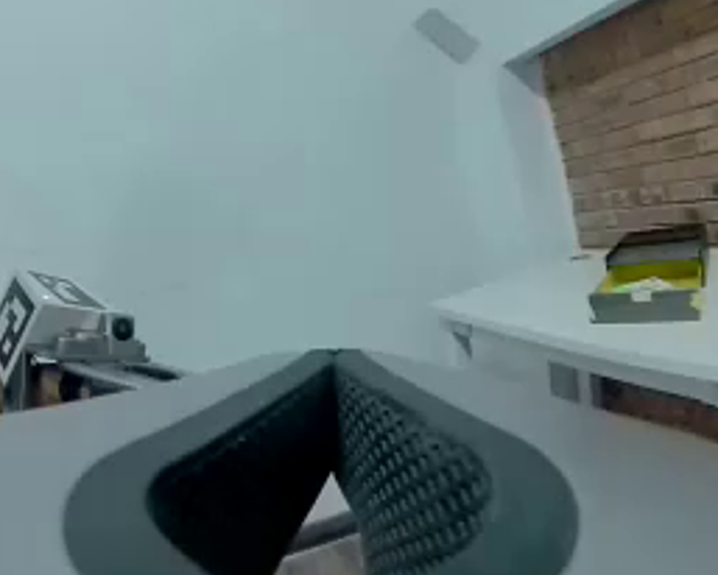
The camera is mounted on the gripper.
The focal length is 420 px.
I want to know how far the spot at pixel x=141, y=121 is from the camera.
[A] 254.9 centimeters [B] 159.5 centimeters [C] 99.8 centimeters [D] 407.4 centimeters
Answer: [C]
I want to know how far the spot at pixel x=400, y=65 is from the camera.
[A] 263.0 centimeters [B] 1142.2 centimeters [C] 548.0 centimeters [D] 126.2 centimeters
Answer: [D]
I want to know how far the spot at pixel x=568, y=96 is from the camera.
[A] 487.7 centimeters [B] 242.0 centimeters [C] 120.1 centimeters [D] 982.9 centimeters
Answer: [C]
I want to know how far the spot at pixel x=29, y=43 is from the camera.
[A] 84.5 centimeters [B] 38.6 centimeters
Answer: [A]
